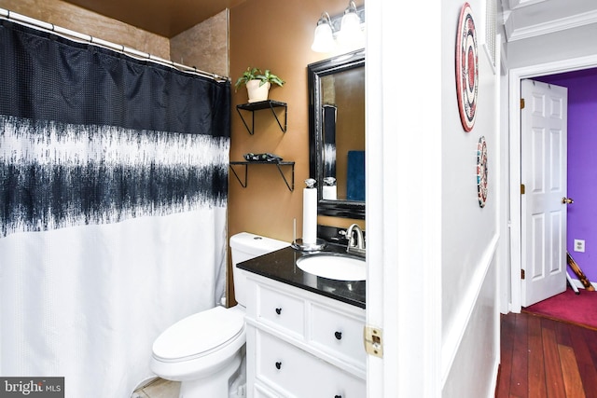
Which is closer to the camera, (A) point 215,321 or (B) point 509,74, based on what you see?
(A) point 215,321

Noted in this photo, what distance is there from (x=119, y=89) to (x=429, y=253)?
1.77m

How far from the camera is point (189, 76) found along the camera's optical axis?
203cm

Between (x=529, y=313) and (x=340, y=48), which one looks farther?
(x=529, y=313)

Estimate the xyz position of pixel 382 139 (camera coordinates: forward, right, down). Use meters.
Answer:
(0.62, 0.16, -0.11)

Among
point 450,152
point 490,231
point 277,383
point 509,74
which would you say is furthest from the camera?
point 509,74

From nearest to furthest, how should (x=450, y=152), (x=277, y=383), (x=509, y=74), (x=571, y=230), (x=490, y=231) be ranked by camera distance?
(x=450, y=152)
(x=277, y=383)
(x=490, y=231)
(x=509, y=74)
(x=571, y=230)

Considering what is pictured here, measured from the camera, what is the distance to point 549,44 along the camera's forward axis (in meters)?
2.42

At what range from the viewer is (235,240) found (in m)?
2.00

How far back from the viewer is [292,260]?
1460 mm

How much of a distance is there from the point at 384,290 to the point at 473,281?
691 millimetres

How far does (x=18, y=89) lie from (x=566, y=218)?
438 centimetres

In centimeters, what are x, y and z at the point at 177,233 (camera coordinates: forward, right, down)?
(201, -75, 21)

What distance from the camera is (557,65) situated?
2391mm

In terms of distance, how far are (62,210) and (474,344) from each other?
185 centimetres

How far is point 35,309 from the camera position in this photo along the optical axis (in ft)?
4.87

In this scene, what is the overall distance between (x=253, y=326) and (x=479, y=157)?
113 centimetres

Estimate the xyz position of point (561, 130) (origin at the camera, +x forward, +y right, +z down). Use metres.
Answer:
(3.00, 2.43, -0.63)

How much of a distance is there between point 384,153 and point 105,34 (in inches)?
99.7

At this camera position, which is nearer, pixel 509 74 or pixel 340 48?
pixel 340 48

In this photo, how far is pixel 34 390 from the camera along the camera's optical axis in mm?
1492

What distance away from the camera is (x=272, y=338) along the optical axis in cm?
131

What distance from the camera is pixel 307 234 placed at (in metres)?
1.70
